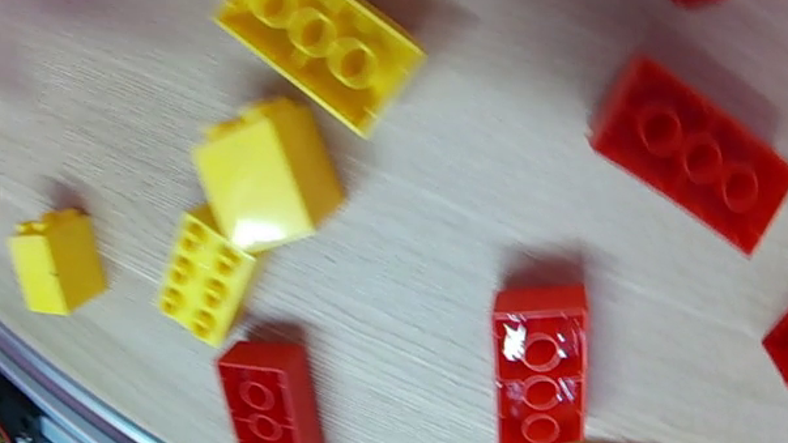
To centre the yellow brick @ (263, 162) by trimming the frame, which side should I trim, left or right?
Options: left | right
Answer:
right
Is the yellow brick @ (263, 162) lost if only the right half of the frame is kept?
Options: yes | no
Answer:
yes
